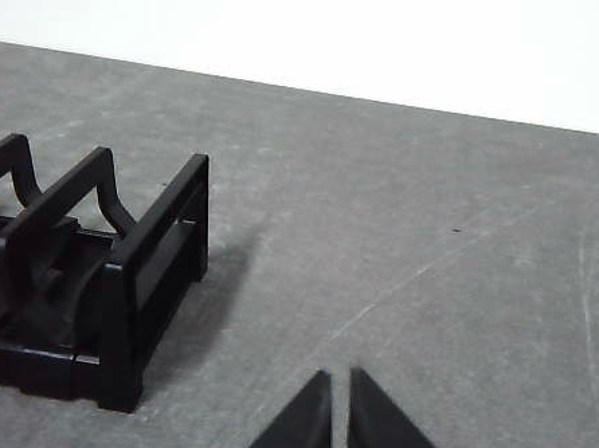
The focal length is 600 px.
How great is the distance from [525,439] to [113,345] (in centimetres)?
19.4

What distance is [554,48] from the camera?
0.662 metres

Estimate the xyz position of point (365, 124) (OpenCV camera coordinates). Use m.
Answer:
(0.071, -0.107, 0.645)

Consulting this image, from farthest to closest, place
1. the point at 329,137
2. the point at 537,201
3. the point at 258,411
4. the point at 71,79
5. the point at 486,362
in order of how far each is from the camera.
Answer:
the point at 71,79, the point at 329,137, the point at 537,201, the point at 486,362, the point at 258,411

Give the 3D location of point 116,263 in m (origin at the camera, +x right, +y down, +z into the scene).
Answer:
(-0.071, 0.016, 0.242)

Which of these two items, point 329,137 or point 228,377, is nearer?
point 228,377

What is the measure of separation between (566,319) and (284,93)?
44.1 cm

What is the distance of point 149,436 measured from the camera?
265 mm

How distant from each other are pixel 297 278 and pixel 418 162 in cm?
23.5

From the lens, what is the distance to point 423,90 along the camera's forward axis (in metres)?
0.706

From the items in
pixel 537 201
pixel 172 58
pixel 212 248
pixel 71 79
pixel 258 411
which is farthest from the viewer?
pixel 172 58

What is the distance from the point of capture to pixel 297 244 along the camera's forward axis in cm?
41.7

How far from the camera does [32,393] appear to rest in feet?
0.917

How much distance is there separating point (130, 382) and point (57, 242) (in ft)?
0.394

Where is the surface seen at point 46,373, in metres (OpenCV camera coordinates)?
(-0.112, 0.067, 0.275)

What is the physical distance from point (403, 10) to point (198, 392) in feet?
1.706

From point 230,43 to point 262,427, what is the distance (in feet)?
1.768

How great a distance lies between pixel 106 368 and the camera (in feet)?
0.872

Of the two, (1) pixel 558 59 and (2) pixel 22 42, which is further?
(2) pixel 22 42

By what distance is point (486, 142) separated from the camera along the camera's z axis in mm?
633

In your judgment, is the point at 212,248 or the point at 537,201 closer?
the point at 212,248

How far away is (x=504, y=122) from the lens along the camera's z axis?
27.56 inches

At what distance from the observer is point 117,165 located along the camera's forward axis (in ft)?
1.626
